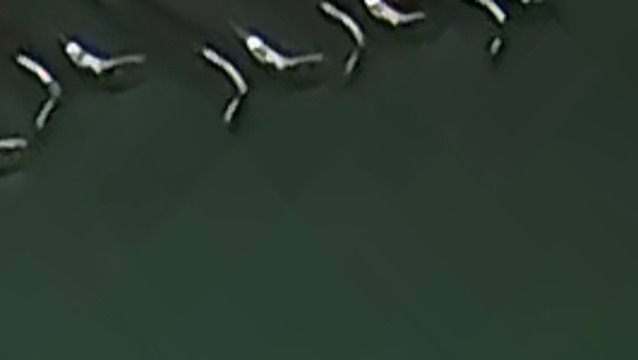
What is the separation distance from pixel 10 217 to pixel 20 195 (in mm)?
13

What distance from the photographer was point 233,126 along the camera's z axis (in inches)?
29.93

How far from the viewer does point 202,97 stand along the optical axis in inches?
30.52

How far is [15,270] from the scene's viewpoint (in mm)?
706

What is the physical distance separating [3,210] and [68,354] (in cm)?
7.4

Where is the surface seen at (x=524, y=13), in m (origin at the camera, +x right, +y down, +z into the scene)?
(0.115, -0.093, 0.864)

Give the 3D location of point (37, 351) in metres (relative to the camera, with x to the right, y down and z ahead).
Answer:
(-0.130, 0.079, 0.705)

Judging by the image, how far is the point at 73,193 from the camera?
72.7 cm

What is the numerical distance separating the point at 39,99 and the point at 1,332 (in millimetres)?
124

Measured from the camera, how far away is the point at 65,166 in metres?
0.733

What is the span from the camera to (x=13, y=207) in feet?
2.349

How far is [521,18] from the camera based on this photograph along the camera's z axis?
0.859m

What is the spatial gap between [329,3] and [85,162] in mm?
179

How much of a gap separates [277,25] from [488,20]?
11.7cm

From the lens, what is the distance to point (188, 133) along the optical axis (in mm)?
752

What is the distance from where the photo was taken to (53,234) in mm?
714

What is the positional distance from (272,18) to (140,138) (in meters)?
0.121

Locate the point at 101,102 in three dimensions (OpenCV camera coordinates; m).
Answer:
(-0.108, -0.039, 0.767)
